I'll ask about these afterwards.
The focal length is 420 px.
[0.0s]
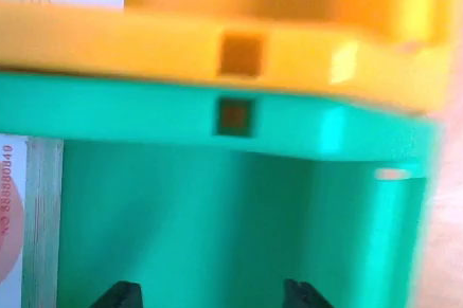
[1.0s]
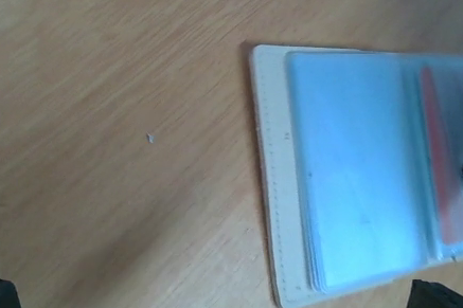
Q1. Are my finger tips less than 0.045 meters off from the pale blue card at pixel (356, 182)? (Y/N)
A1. N

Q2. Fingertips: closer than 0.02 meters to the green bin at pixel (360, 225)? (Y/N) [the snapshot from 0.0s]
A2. N

